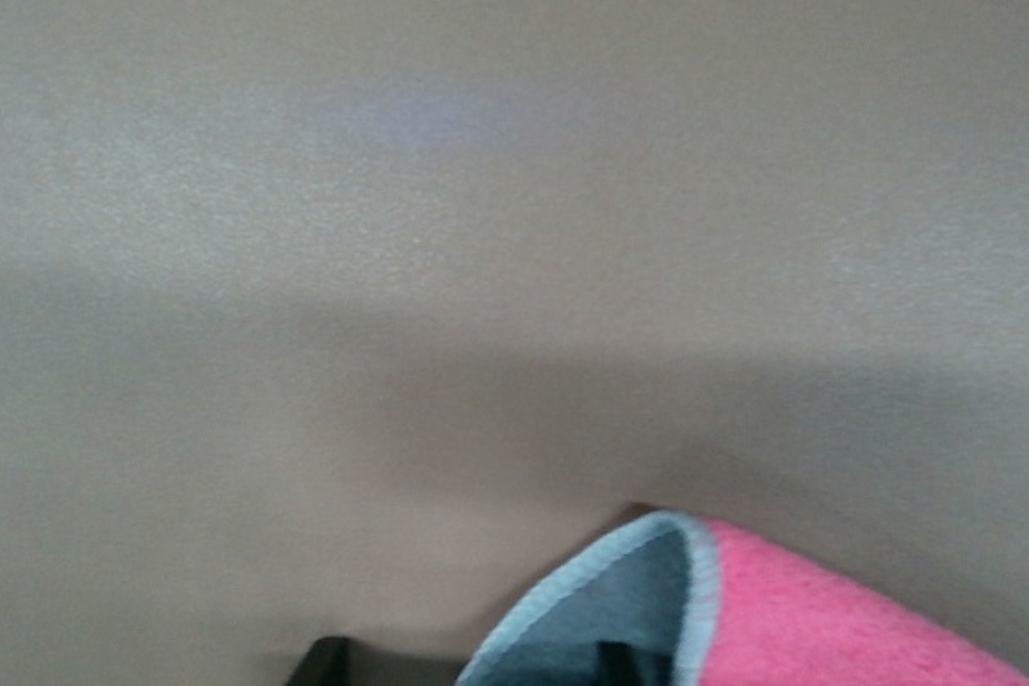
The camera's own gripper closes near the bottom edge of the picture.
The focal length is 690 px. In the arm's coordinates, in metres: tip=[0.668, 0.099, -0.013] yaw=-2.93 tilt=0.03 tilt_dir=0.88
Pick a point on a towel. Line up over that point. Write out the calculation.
Towel: pixel (835, 661)
Spot straight below the gripper: (473, 677)
Offset right in the picture: about 0.074 m
Offset up in the picture: about 0.016 m
Picture right, in the arm's axes = (cos(yaw), sin(yaw)) = (cos(-2.93), sin(-2.93)) = (-0.978, -0.210)
Picture up, in the arm's axes = (-sin(yaw), cos(yaw)) = (0.210, -0.978)
Move = offset right * picture right + offset up * picture up = 0.074 * (-0.978, -0.210) + 0.016 * (0.210, -0.978) = (-0.069, -0.031) m
Target = tip + move = (0.668, 0.099) + (-0.069, -0.031) = (0.599, 0.068) m
Distance to move = sqrt((-0.069)^2 + (-0.031)^2) = 0.076 m
Lined up before the move (within 0.02 m)? 0.076 >= 0.02, so no
